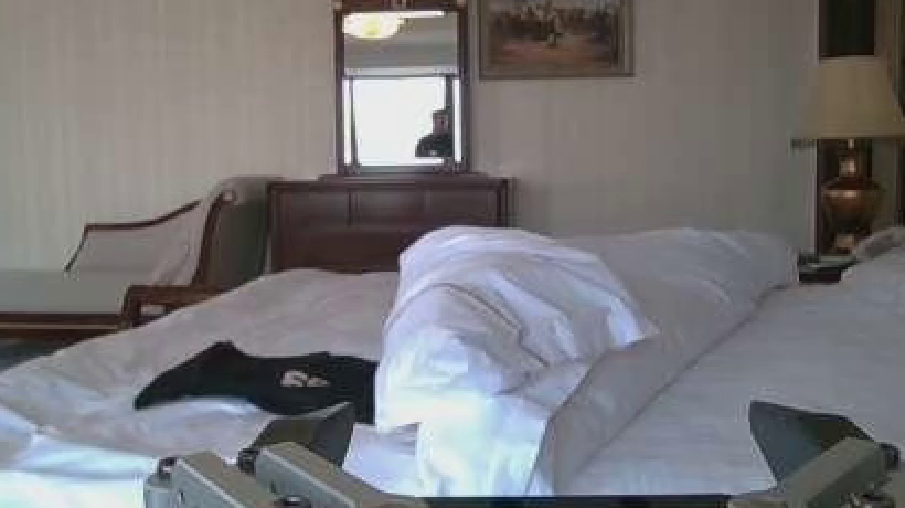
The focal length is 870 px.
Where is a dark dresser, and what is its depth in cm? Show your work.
Location: (334, 221)
Edges: (273, 226), (509, 218)
Span in pixels = √((509 - 273)² + (226 - 218)²) = 236 px
Physical span ≈ 109.2 cm
Depth = focal length × physical span / span in pixels = 870 × 109.2 / 236 = 402.6 cm
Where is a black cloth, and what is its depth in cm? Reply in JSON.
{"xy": [314, 381], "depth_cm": 126.7}
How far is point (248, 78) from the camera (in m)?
4.43
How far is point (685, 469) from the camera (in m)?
1.03
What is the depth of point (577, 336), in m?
1.10
